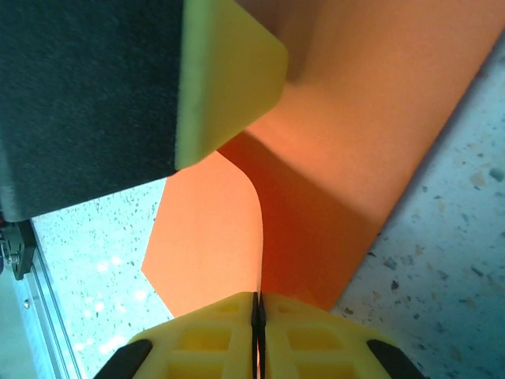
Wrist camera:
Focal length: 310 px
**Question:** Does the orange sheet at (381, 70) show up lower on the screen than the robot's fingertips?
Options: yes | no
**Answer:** no

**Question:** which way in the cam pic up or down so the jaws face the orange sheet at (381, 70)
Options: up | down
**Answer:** up

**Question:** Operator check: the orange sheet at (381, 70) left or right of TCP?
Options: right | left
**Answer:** right

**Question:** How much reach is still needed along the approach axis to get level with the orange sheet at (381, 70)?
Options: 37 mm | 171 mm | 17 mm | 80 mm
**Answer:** 17 mm

